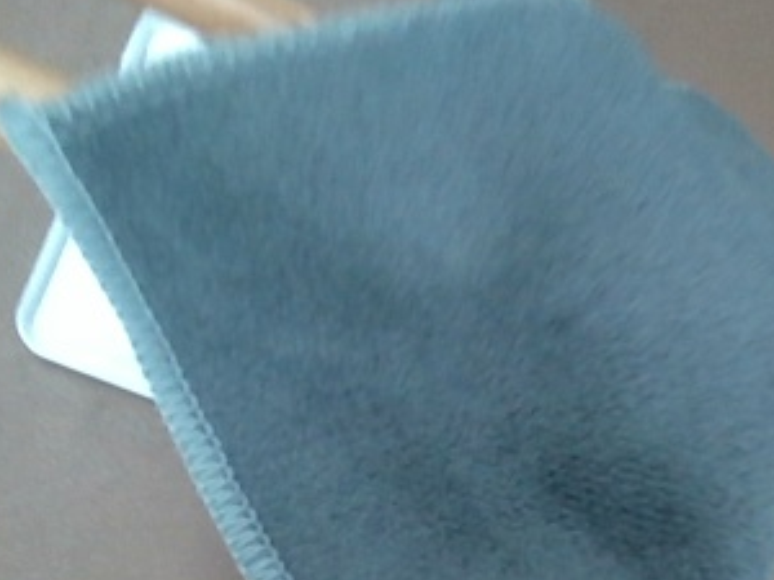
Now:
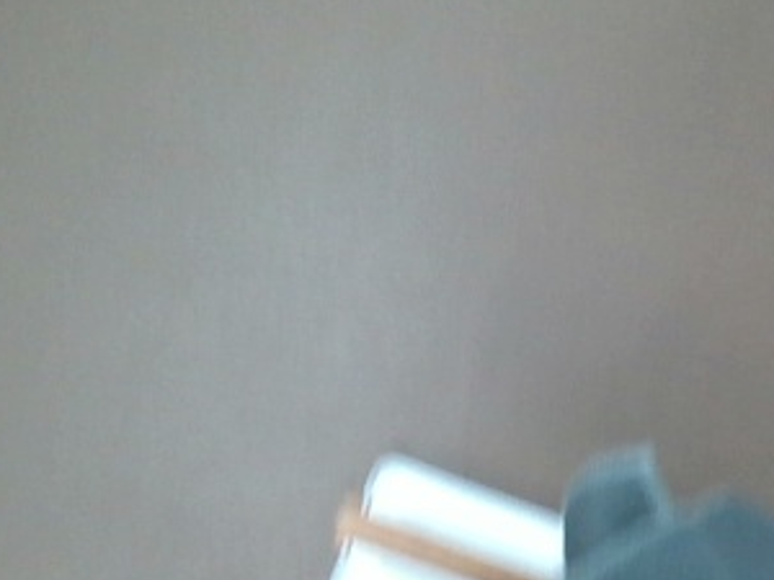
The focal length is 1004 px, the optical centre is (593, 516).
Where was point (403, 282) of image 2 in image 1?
out of view
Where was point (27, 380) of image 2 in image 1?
out of view
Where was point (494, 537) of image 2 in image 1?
hidden
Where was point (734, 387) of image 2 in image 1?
out of view
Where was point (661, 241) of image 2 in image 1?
out of view
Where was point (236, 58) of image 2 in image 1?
out of view
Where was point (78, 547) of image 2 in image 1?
out of view
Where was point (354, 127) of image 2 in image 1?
out of view
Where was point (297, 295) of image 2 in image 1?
out of view
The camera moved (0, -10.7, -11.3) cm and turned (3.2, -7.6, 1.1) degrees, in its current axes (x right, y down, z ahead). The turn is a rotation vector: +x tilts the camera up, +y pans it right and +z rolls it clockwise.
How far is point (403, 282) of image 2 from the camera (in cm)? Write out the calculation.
In image 1: out of view, so can't triangulate
Estimated depth ≈ 42.0 cm
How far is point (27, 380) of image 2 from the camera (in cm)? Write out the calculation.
In image 1: out of view, so can't triangulate
Estimated depth ≈ 39.3 cm
